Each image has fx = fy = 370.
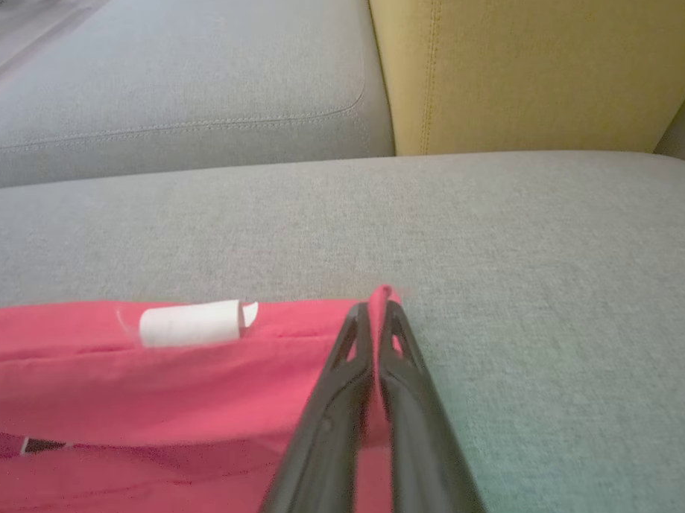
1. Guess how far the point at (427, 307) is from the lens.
7.6 inches
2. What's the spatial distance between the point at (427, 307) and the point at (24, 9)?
129.2 inches
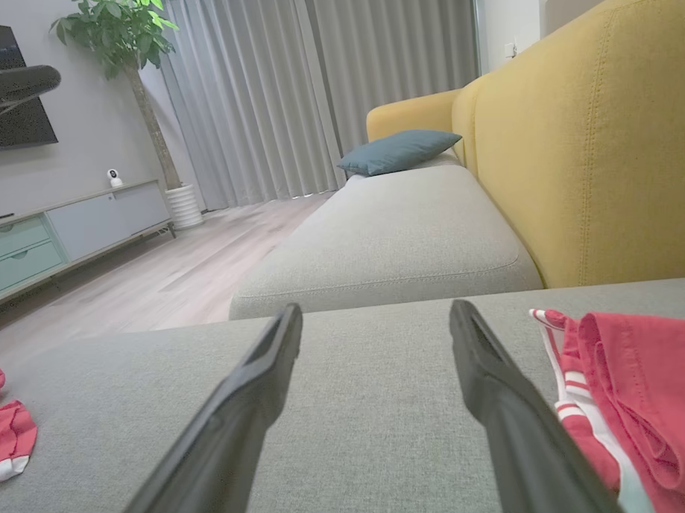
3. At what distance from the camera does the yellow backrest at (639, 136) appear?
15.8 inches
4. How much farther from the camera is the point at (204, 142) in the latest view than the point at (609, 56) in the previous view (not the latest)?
144.3 inches
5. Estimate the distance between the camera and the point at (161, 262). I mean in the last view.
97.9 inches
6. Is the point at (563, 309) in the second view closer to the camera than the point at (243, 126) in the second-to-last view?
yes
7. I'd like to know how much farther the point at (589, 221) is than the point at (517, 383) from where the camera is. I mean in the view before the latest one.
3.0 inches
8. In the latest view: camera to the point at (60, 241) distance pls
87.9 inches
